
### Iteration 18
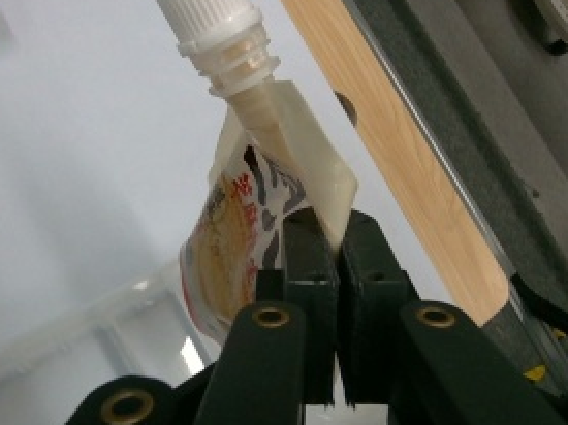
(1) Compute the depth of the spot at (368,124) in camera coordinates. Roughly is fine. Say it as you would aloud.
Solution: forty-five centimetres

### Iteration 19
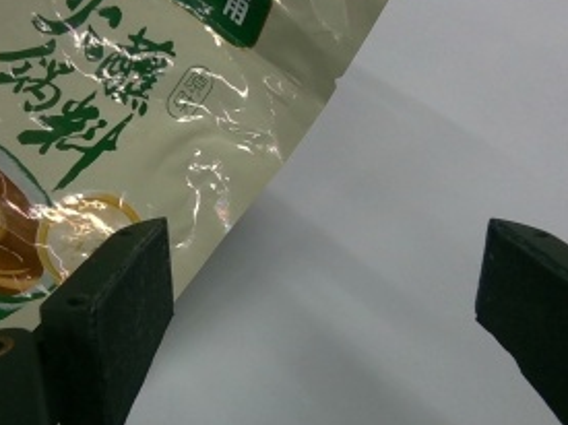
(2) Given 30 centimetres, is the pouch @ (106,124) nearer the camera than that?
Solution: yes
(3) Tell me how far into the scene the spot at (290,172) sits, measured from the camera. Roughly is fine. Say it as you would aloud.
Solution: nineteen centimetres
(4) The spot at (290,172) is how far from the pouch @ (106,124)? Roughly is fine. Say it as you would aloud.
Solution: eight centimetres
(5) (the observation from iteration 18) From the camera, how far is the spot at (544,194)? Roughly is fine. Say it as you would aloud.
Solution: one hundred thirty-eight centimetres

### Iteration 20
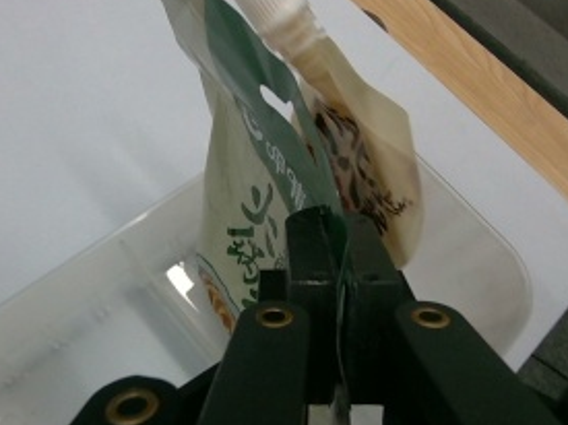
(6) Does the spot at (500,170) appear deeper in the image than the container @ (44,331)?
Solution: yes
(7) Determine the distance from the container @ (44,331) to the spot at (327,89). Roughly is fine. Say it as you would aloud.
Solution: twenty centimetres

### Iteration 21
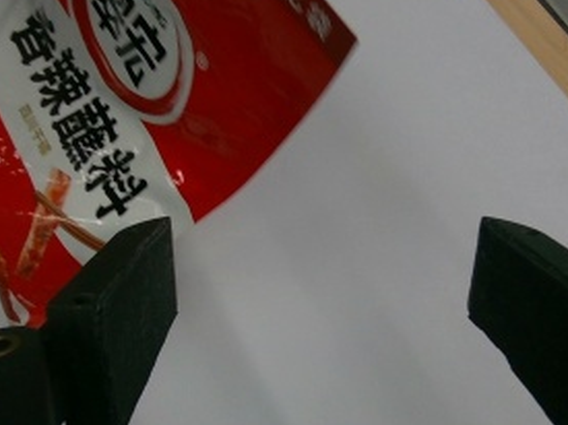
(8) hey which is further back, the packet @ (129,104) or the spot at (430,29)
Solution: the spot at (430,29)
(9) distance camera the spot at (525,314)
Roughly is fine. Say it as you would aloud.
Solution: eight centimetres
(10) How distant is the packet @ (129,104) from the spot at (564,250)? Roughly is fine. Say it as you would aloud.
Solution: sixteen centimetres
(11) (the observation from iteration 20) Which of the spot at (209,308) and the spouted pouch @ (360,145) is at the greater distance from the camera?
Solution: the spot at (209,308)
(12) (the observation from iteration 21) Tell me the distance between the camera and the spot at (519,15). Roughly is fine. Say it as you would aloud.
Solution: forty-two centimetres

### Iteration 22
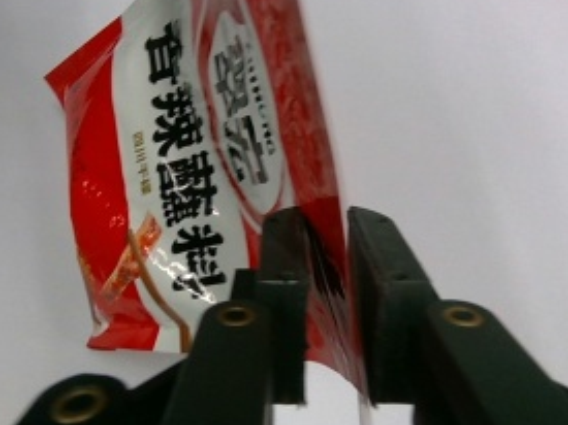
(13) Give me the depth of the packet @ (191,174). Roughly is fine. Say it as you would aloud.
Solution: seventeen centimetres
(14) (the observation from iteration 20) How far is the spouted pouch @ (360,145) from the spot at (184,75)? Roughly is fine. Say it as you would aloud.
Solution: twenty-three centimetres

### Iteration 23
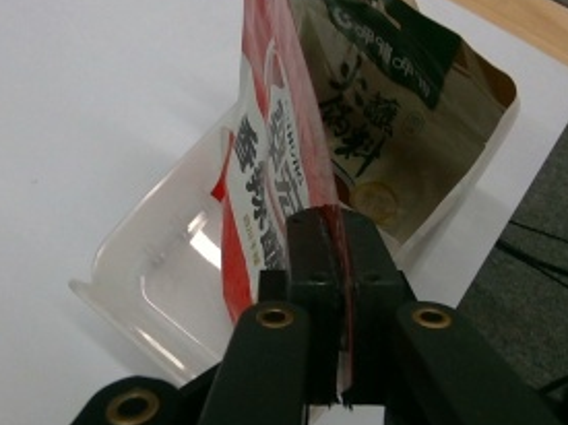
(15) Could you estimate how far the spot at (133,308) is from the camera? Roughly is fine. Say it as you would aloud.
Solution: twenty-eight centimetres
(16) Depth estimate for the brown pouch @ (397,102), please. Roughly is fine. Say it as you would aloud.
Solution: twenty-two centimetres
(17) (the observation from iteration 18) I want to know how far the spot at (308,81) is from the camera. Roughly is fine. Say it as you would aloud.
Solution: forty-one centimetres
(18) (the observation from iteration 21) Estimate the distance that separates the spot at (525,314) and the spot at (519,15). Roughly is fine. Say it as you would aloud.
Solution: forty-three centimetres
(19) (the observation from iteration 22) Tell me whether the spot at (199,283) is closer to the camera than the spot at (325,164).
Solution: no
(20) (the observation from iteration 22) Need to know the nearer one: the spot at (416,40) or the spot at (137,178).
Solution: the spot at (137,178)
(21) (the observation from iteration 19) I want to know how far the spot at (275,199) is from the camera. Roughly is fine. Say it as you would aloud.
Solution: eighteen centimetres
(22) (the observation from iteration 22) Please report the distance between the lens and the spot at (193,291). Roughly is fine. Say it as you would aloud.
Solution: seventeen centimetres
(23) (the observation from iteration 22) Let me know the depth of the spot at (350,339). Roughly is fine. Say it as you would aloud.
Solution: nine centimetres
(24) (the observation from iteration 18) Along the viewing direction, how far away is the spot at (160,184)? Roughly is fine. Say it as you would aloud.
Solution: thirty-three centimetres
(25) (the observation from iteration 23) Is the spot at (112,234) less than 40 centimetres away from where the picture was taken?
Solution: yes
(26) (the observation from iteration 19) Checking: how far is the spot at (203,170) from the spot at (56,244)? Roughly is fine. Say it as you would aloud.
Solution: five centimetres
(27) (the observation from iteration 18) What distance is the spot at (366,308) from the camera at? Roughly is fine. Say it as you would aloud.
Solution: eight centimetres
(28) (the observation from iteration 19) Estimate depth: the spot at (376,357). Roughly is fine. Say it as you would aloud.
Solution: fifteen centimetres
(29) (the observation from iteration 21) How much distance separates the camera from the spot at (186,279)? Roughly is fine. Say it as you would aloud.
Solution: twenty-four centimetres
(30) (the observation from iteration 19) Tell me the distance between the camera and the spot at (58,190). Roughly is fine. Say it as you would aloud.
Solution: thirteen centimetres
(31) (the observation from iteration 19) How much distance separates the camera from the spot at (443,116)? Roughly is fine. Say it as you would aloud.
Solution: twenty-two centimetres
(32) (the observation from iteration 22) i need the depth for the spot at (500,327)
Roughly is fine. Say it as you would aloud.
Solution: seven centimetres
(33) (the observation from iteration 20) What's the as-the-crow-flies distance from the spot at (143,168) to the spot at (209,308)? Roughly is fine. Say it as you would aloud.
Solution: ten centimetres
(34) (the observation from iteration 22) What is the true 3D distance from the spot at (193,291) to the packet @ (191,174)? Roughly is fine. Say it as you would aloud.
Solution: five centimetres
